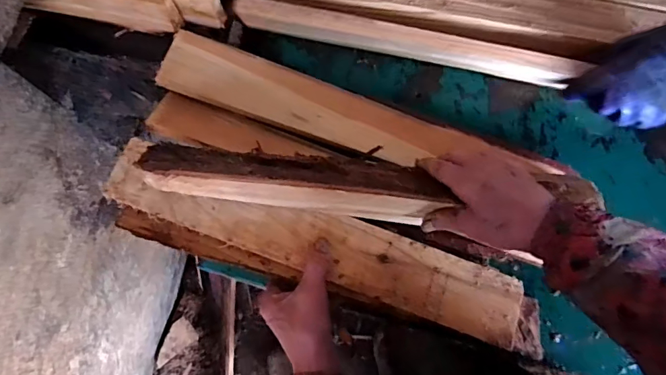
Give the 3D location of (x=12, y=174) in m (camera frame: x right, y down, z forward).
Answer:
(-0.368, -0.015, 0.495)

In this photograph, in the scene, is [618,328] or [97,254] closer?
[618,328]

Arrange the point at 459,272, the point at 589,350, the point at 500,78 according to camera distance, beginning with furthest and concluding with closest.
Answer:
the point at 500,78, the point at 589,350, the point at 459,272

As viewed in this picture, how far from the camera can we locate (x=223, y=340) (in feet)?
4.132

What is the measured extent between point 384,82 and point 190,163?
11.24 inches

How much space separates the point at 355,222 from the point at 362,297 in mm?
81

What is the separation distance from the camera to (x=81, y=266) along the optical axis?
690 mm

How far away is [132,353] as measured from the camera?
0.991 metres

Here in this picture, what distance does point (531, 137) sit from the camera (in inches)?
22.88

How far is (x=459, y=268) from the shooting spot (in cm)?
48.0

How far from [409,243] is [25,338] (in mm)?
529

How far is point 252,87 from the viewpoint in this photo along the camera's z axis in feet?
1.728

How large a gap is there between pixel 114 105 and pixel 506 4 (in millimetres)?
548

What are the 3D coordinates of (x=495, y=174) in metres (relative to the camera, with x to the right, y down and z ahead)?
(0.149, -0.012, 0.404)

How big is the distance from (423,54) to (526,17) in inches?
5.07

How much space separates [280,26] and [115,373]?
2.624 feet

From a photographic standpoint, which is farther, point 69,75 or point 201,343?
point 201,343

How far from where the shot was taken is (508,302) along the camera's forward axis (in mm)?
474

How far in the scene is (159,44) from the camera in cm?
56.2

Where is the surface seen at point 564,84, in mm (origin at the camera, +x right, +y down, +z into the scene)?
(293, -131, 560)

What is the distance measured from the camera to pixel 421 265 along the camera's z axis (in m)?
0.477

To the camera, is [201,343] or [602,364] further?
[201,343]

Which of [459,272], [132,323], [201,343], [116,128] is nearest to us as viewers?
[459,272]
